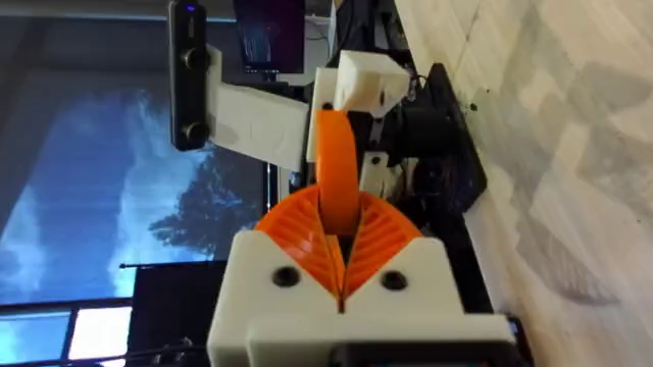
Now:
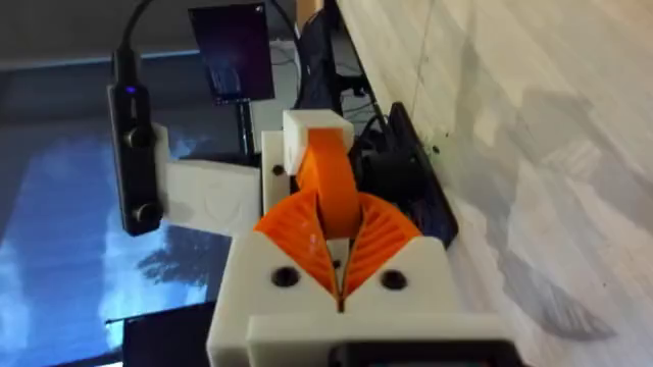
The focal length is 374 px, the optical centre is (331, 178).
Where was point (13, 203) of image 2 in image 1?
[40, 146]
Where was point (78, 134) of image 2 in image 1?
[107, 87]
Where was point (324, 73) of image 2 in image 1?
[363, 40]
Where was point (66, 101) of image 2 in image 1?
[99, 54]
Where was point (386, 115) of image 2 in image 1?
[423, 76]
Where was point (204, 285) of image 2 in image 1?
[212, 248]
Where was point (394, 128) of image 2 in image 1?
[431, 88]
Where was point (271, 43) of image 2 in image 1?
[307, 17]
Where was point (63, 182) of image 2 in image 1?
[89, 132]
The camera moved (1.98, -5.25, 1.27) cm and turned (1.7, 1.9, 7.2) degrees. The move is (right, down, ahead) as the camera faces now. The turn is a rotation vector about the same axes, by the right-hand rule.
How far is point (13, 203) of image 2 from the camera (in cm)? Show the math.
Same point in image 1: (40, 146)
Lens distortion: small
With the camera's turn undone = (40, 146) rotated by (-1.7, -1.9, -7.2) degrees = (19, 195)
Shift in y = 195 - 203 = -8 px, too small to triangulate
Estimated depth: about 233.1 cm
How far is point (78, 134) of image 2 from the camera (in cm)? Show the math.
Same point in image 1: (107, 87)
Lens distortion: small
With the camera's turn undone = (107, 87) rotated by (-1.7, -1.9, -7.2) degrees = (82, 127)
Shift in y = 127 - 134 = -7 px, too small to triangulate
Estimated depth: about 265.2 cm
